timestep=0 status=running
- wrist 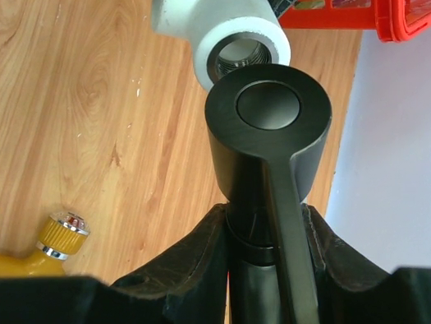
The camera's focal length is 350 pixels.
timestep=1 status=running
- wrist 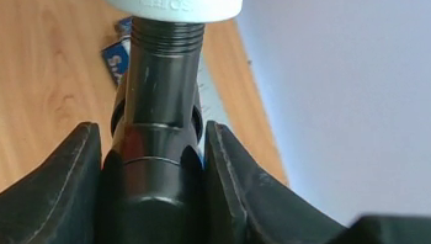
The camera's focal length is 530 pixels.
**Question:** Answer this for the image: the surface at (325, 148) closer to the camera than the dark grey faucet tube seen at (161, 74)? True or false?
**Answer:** false

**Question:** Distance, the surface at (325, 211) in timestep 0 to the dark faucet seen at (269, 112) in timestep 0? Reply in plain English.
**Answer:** Straight-line distance, the surface at (325, 211) in timestep 0 to the dark faucet seen at (269, 112) in timestep 0: 71.1 cm.

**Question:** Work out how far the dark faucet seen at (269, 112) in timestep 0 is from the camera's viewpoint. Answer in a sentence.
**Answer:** The distance between the lens and the dark faucet seen at (269, 112) in timestep 0 is 7.8 cm.

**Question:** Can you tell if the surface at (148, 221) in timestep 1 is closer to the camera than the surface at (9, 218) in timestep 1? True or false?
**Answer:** false

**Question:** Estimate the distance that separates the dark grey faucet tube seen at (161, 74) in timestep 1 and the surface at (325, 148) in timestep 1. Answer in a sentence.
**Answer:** Taking depth into account, the dark grey faucet tube seen at (161, 74) in timestep 1 and the surface at (325, 148) in timestep 1 are 62.6 cm apart.

